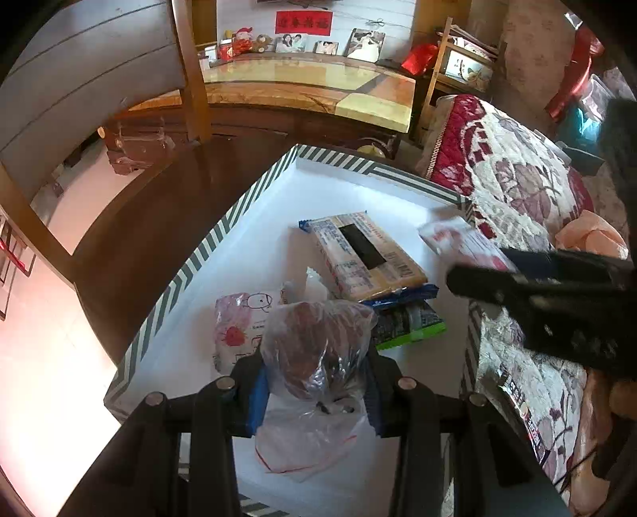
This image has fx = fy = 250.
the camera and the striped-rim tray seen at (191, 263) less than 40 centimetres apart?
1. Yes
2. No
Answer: 1
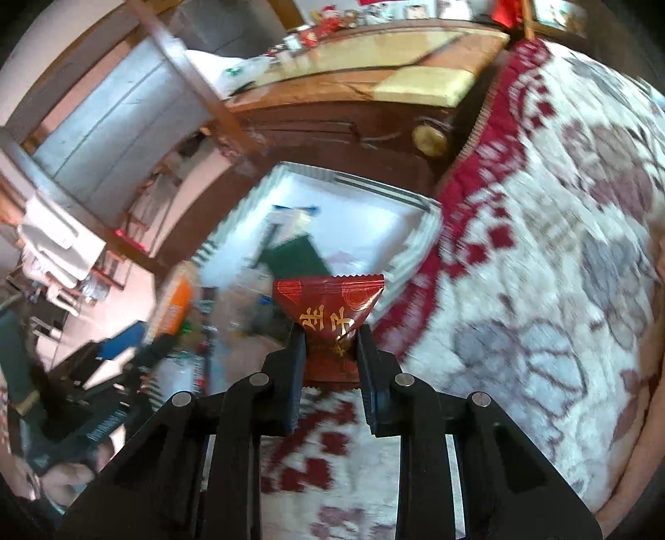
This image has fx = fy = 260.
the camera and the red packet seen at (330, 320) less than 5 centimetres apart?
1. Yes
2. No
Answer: 2
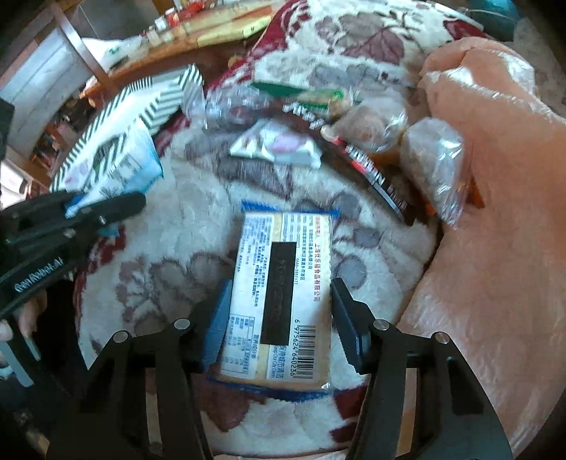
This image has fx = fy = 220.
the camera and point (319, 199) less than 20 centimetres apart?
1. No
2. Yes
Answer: 2
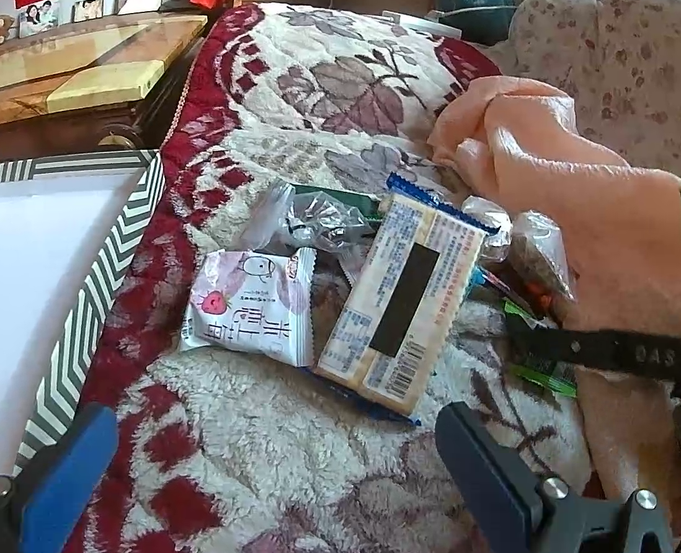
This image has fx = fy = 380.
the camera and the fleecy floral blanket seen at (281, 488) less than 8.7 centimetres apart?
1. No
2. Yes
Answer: 1
